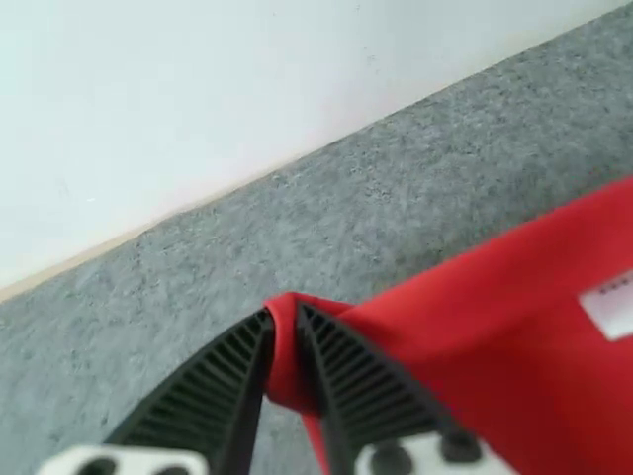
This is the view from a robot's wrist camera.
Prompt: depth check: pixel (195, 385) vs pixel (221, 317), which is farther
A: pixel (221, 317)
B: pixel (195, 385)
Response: A

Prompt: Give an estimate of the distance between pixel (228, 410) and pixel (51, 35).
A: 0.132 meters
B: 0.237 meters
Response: B

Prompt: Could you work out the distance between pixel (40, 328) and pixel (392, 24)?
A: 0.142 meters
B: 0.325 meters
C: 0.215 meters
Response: B

